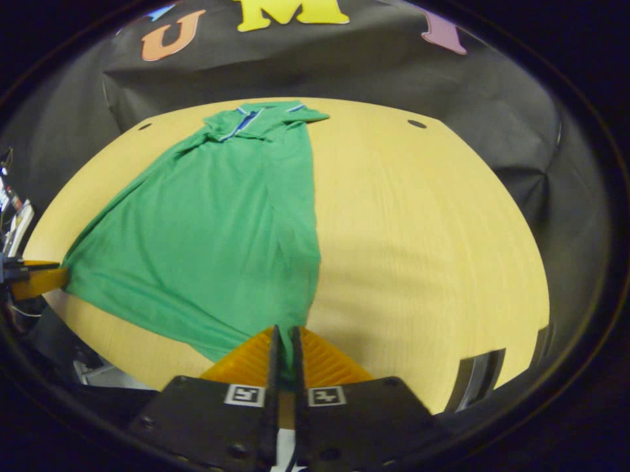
- How far does the point at <264, 205> lie from the point of view of this shot?
- 21.6cm
- Tell me how far into the scene the point at <213, 302> sits, measured from the camera.
- 15.0cm
- Would the point at <159, 271> be more than 8.1cm from the camera in this shot? (yes/no)
- yes
- Estimate how far from the lens the point at <399, 294> is.
- 16.7cm
- Checking: how far is the point at <399, 326> from my camera right now?
- 14.9cm
- Which is the closer of the two, the point at <459, 250> or the point at <178, 286>?
- the point at <178, 286>
